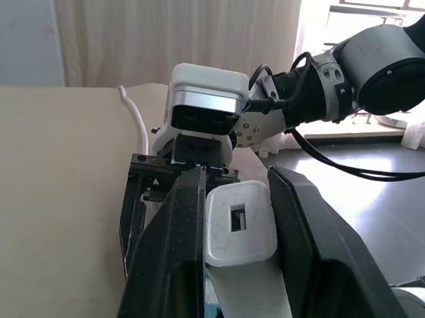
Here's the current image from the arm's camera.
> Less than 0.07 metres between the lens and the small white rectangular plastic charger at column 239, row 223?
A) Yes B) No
B) No
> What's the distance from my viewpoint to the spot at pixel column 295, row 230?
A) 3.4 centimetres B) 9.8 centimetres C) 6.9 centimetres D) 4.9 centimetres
C) 6.9 centimetres
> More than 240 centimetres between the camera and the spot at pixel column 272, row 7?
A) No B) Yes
A) No
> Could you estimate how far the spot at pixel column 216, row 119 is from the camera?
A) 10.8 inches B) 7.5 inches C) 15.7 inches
B) 7.5 inches
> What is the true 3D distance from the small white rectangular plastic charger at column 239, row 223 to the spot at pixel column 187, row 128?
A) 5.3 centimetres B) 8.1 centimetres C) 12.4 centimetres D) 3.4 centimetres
C) 12.4 centimetres
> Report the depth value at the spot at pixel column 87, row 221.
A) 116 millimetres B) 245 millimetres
B) 245 millimetres
